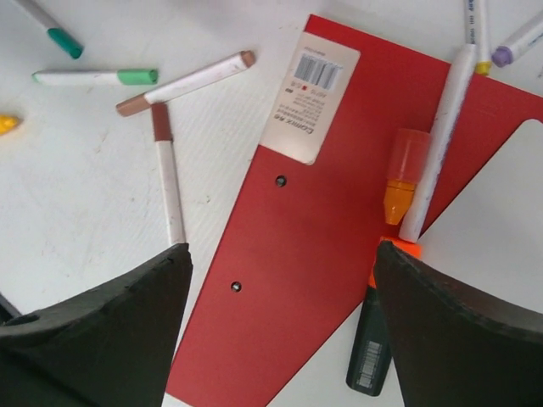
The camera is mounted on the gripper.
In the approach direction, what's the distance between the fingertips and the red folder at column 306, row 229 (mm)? Roughly 68mm.
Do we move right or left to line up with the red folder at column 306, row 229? Right.
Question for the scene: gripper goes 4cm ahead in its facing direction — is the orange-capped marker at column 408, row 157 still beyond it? Yes.
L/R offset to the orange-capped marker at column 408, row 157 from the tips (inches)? 2.9in right.
